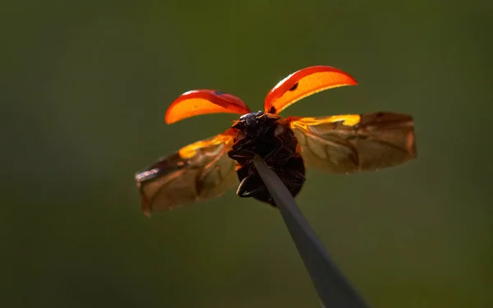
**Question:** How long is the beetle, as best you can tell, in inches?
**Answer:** 0.7 inches

